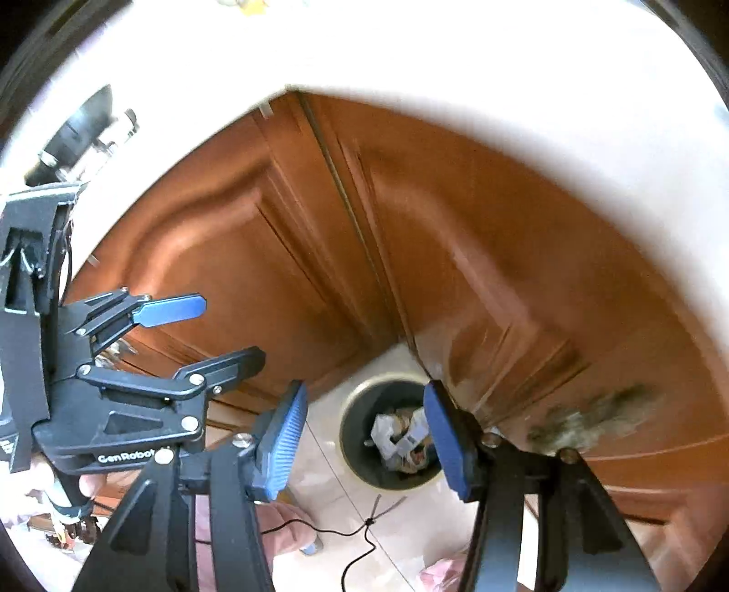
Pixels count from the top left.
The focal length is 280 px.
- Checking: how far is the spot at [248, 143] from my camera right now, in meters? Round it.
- 0.21 meters
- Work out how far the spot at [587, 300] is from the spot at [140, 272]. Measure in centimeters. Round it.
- 37 centimeters
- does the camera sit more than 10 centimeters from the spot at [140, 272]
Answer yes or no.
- yes
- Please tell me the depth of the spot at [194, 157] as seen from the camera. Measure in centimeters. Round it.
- 19 centimeters
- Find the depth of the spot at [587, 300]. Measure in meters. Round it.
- 0.07 meters
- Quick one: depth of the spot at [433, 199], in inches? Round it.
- 6 inches
